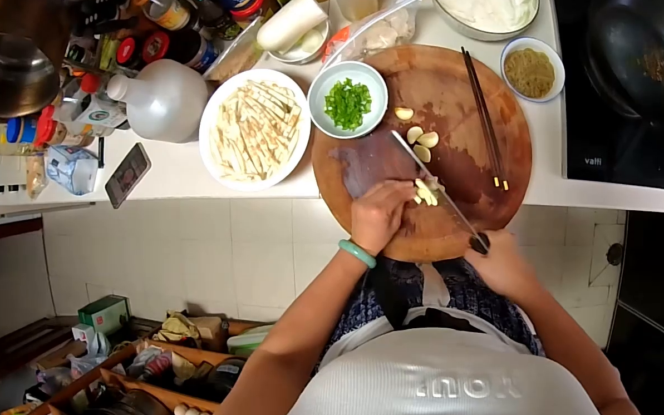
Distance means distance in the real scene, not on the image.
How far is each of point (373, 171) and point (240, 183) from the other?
0.761 feet

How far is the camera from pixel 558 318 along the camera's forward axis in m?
0.329

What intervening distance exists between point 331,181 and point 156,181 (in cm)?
42.6

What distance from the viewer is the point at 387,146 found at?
1.814 ft

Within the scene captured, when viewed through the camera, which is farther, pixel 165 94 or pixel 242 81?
pixel 242 81

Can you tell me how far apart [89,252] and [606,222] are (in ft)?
9.605

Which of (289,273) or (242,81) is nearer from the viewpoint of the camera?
(242,81)

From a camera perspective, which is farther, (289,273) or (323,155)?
(289,273)

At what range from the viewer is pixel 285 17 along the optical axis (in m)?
0.529

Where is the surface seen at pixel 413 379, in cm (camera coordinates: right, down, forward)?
(5.8, 13.1, 23.3)

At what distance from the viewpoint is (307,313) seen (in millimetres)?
433

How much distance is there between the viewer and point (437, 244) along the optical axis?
1.793ft

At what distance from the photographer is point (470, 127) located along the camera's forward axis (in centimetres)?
52.6

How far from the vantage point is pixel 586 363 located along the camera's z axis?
28.2 centimetres

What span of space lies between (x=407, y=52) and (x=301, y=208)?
101.9 centimetres

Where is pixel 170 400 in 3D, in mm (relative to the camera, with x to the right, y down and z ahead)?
(-543, 590, 876)

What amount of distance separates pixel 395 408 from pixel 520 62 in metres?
0.583

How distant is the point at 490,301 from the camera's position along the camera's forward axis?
419 mm

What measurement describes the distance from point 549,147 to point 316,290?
0.501 metres

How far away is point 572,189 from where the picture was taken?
0.577 meters

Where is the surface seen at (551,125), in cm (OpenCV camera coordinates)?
(41.4, -16.6, 54.8)
